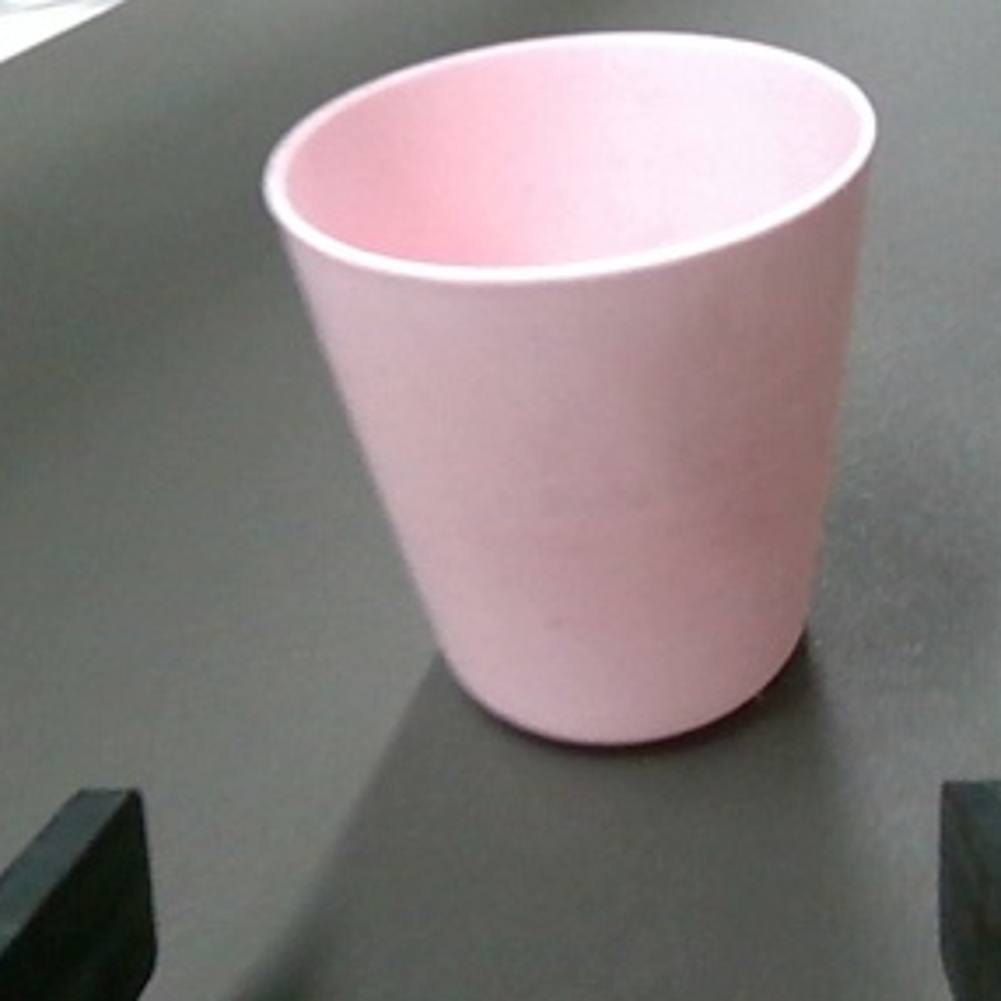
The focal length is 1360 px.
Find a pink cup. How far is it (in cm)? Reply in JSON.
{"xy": [551, 456], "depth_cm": 15.5}
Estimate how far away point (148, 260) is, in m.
0.338
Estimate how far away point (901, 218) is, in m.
0.324
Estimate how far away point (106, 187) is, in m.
0.381
